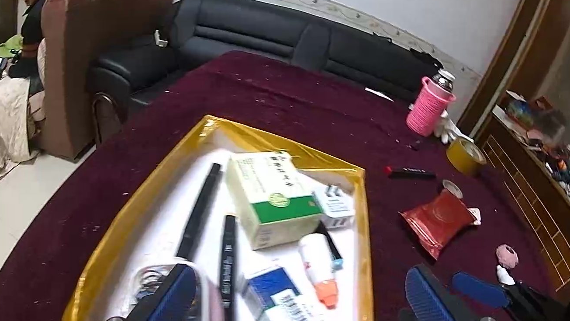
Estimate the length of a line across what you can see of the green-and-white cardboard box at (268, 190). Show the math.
True span ≈ 10.7 cm
Edge pixels: (251, 153), (292, 241)
Apparent span = √((292 - 251)² + (241 - 153)²) = 97 px
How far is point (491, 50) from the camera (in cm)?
146.8
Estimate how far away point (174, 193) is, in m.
0.272
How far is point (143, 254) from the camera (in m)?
0.209
